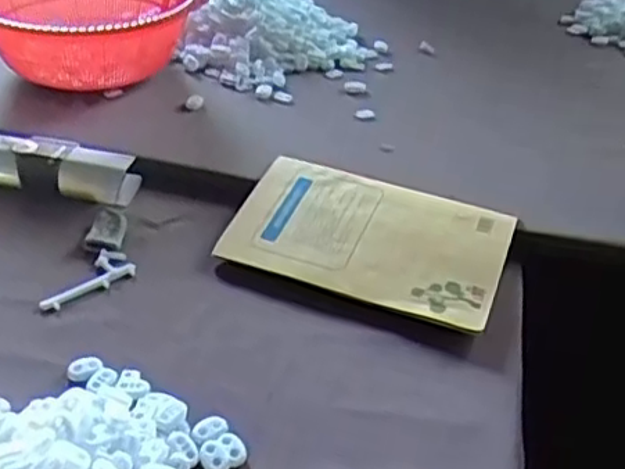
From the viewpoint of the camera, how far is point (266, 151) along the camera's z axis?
797mm

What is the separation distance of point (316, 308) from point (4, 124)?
0.427 m

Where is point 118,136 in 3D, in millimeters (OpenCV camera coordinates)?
(-203, -102, 817)

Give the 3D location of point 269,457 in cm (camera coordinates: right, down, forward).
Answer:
(-2.5, 13.1, 46.8)

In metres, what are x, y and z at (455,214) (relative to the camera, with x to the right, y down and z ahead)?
(0.116, -0.017, 0.654)

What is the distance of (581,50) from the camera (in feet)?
3.262

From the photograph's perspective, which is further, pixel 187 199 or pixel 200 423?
pixel 187 199

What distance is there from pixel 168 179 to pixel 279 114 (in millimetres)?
164

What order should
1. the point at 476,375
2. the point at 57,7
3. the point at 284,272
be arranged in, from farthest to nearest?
the point at 57,7
the point at 284,272
the point at 476,375

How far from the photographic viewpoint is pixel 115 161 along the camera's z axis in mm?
667

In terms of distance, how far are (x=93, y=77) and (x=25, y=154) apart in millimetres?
169

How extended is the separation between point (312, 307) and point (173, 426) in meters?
0.151

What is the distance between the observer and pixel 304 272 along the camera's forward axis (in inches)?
23.53

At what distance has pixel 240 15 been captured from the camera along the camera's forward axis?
3.036 ft

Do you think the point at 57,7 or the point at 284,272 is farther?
the point at 57,7

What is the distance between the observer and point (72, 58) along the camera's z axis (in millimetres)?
805

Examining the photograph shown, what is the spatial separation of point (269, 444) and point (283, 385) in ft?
0.163

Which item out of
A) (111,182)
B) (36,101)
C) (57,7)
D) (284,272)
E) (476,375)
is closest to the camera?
(476,375)

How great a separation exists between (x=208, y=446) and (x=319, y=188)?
0.903 ft

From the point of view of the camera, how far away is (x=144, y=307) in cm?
57.4

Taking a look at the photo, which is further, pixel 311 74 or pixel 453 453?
pixel 311 74

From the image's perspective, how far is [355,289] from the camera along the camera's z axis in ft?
1.920

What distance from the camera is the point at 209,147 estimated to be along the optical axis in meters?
0.811
